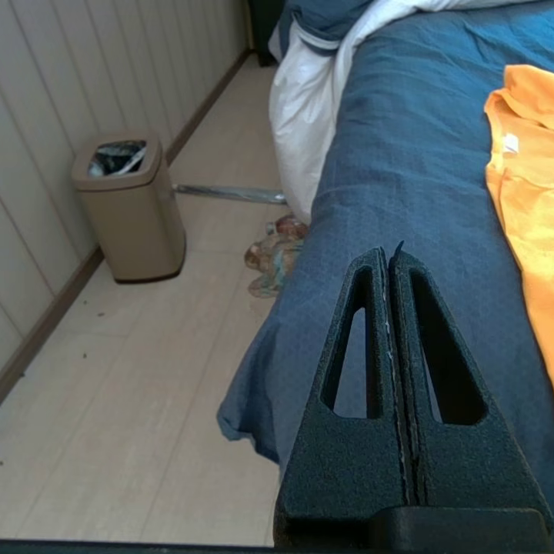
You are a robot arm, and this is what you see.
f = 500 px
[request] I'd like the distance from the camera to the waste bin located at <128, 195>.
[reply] About 101.6 cm
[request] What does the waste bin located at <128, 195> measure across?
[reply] About 17.6 cm
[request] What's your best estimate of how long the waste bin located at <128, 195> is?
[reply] About 33.4 cm
